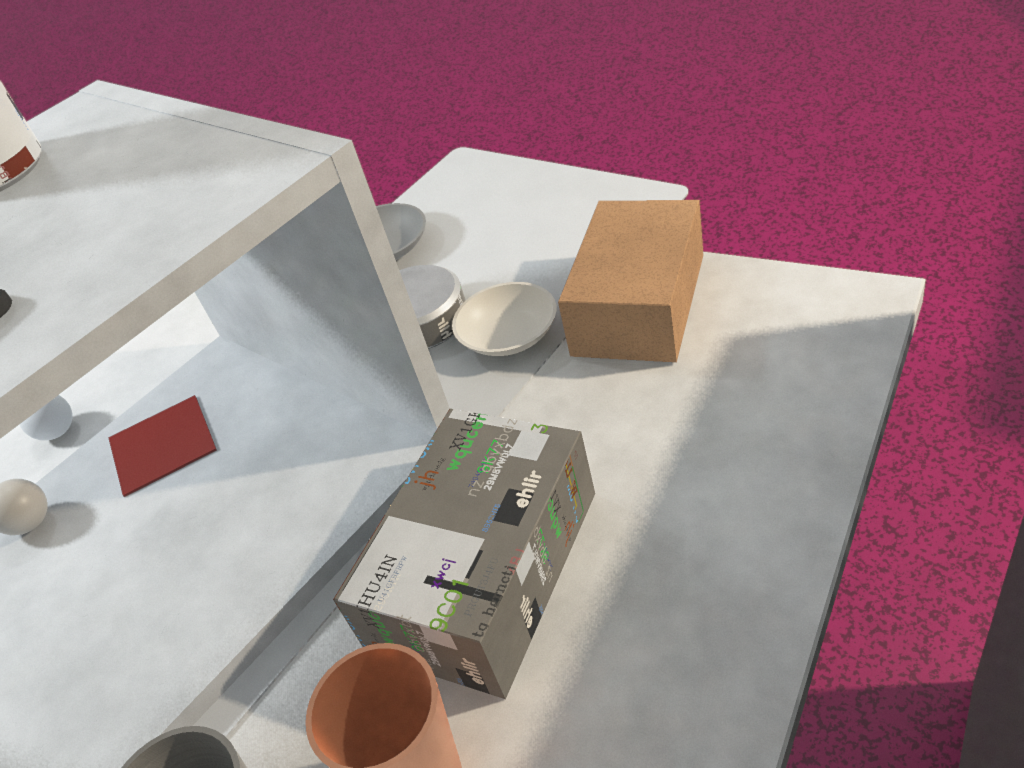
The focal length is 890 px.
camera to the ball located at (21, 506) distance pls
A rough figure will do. Maybe 664 mm.
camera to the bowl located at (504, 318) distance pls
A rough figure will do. Maybe 776 mm.
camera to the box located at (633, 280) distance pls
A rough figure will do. Maybe 688 mm.
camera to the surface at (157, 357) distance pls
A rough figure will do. Maybe 852 mm.
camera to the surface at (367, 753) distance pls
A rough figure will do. Maybe 492 mm.
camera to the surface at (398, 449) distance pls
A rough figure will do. Maybe 670 mm.
